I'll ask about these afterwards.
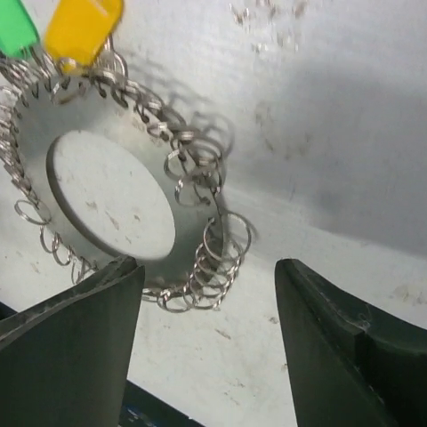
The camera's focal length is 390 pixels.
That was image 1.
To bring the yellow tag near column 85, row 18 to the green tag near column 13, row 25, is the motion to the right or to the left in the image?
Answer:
left
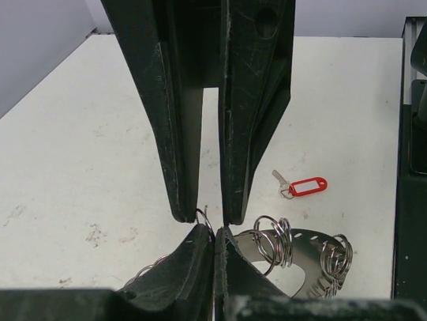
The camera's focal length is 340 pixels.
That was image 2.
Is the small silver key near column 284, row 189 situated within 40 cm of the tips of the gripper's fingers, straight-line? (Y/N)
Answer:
Y
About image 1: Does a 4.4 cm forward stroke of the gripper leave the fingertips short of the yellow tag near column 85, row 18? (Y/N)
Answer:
Y
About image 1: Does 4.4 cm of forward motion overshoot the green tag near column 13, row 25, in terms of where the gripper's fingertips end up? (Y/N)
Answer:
N
